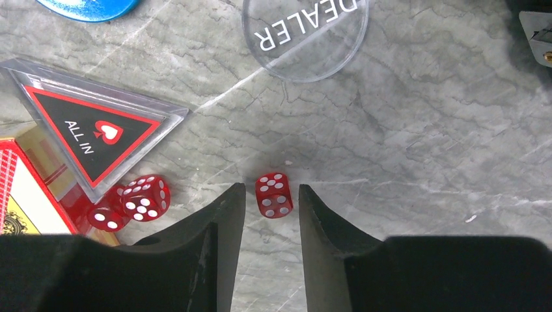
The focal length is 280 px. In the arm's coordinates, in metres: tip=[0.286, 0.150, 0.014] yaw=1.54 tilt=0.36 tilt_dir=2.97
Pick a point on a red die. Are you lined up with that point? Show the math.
Red die: pixel (273, 193)
Going straight down, the gripper lands at: (270, 190)
Gap right in the picture ≈ 0.002 m
Gap up in the picture ≈ 0.000 m
Picture right, in the arm's axes = (cos(yaw), sin(yaw)) = (cos(1.54), sin(1.54)) = (0.031, 1.000)
Picture up, in the arm's axes = (-sin(yaw), cos(yaw)) = (-1.000, 0.031)
Move = gap right × picture right + gap up × picture up = 0.002 × (0.031, 1.000) + 0.000 × (-1.000, 0.031) = (0.000, 0.002) m
New position = tip + move = (0.286, 0.150) + (0.000, 0.002) = (0.286, 0.152) m
Distance to move = √(0.000² + 0.002²) = 0.002 m
Lined up (within 0.02 m)? 0.002 < 0.02, so yes
